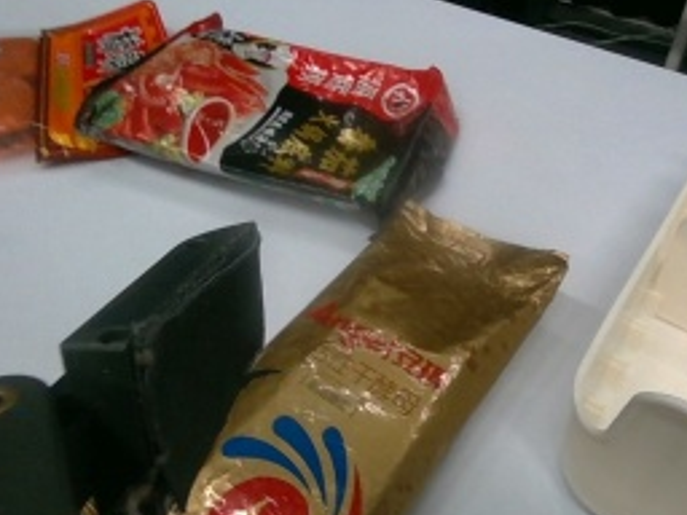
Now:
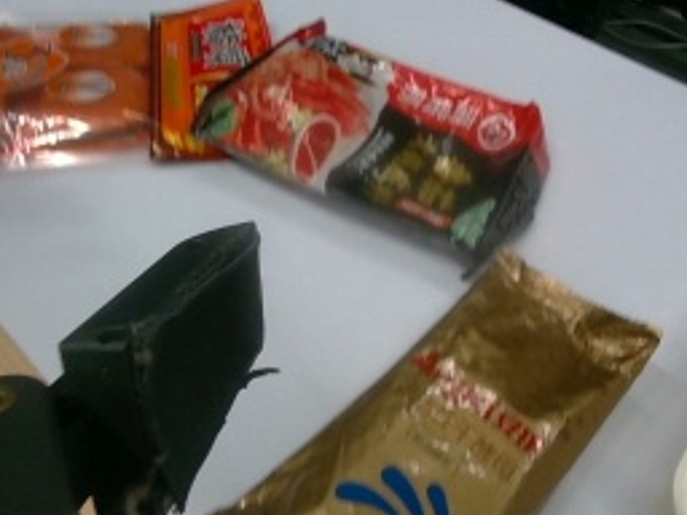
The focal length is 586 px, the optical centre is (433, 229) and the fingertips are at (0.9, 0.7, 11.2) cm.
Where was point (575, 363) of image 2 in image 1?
[485, 298]
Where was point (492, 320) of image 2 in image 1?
[394, 267]
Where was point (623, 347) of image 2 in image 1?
[533, 278]
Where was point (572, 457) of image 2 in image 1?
[483, 389]
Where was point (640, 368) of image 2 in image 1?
[550, 295]
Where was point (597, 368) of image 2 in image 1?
[507, 301]
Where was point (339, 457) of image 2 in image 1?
[229, 414]
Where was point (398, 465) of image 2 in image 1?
[292, 414]
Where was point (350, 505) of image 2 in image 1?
[238, 460]
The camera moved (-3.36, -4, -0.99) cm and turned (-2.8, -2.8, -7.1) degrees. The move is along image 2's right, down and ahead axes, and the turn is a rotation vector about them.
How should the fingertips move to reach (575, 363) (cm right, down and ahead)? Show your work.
In image 1: (485, 298)
Lens distortion: small
Corrected for the turn = (485, 298) rotated by (2.8, 2.8, 7.1) degrees = (506, 277)
Shift in y = 277 − 363 = -86 px
Pixels from centre = 277 − 229 = 48 px
Depth = (focal length × move down − pixels from centre × move ahead) ÷ shift = (586 × (-4) − 48 × (-0.99)) ÷ (-86) = (-2344 − (-47.52)) ÷ (-86) = -2296.48 ÷ (-86) = 26.7 cm
Right of the camera = (x − centre x) × depth ÷ focal length = (575 − 433) × 26.7 ÷ 586 = 6.5 cm
Down from the camera = (y − centre y) × depth ÷ focal length = (363 − 229) × 26.7 ÷ 586 = 6.1 cm
Offset = (right, down, depth) − fingertips = (6.5, 6.1, 26.7) − (0.9, 0.7, 11.2) = (5.6, 5.4, 15.5) cm
Would the fingertips close on that exact spot? no
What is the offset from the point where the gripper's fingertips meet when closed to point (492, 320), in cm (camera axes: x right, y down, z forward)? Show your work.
In image 1: (394, 267)
Lens distortion: small
Corrected for the turn = (394, 267) rotated by (2.8, 2.8, 7.1) degrees = (420, 235)
Shift in y = 235 − 320 = -85 px
Pixels from centre = 235 − 229 = 6 px
Depth = (focal length × move down − pixels from centre × move ahead) ÷ shift = (586 × (-4) − 6 × (-0.99)) ÷ (-85) = (-2344 − (-5.94)) ÷ (-85) = -2338.06 ÷ (-85) = 27.5 cm
Right of the camera = (x − centre x) × depth ÷ focal length = (492 − 433) × 27.5 ÷ 586 = 2.8 cm
Down from the camera = (y − centre y) × depth ÷ focal length = (320 − 229) × 27.5 ÷ 586 = 4.3 cm
Offset = (right, down, depth) − fingertips = (2.8, 4.3, 27.5) − (0.9, 0.7, 11.2) = (1.9, 3.6, 16.3) cm
Would the fingertips close on that exact spot? no
